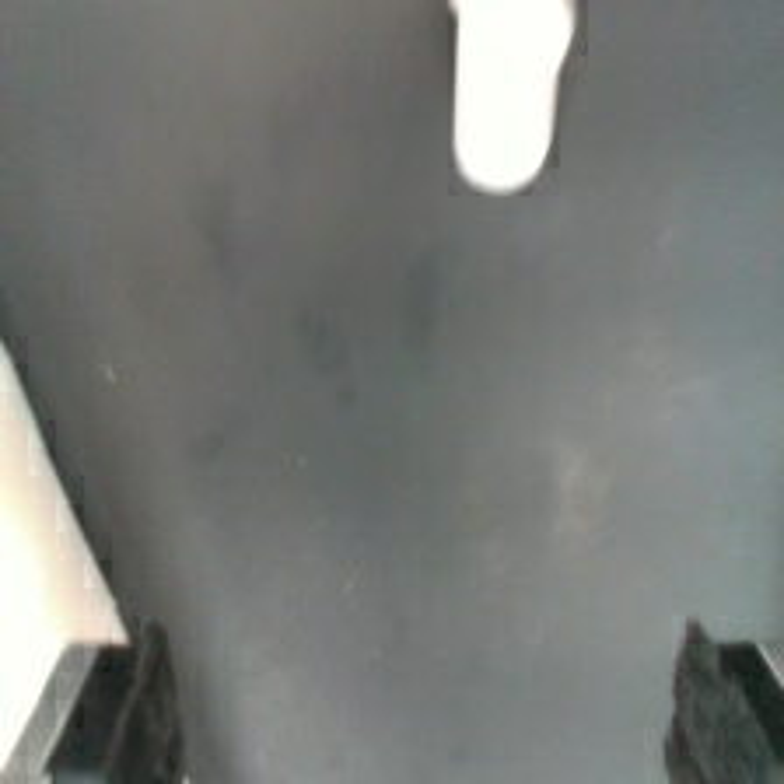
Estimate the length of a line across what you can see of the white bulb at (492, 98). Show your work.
True size ≈ 2.0 cm
Opposite edges: (456, 98), (554, 98)
Apparent size = 554 - 456 = 98 px
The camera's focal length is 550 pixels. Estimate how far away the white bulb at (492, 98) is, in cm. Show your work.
Distance = focal length * true size / apparent size = 550 * 2.0 / 98 = 11.2 cm
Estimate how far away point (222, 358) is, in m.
0.151
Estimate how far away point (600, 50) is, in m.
0.133
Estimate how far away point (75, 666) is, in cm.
7.5
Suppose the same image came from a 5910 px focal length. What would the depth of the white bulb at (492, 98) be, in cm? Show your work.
Distance = focal length * true size / apparent size = 5910 * 2.0 / 98 = 120.6 cm
